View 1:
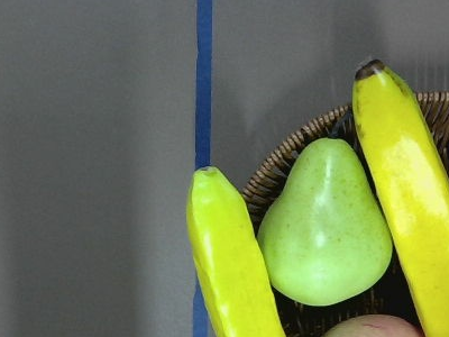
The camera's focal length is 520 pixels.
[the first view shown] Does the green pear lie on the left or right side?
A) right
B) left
A) right

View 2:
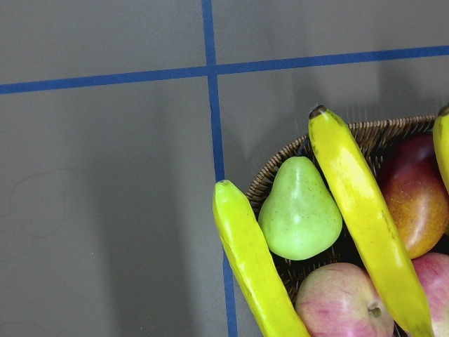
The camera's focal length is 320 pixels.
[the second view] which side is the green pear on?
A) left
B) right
B) right

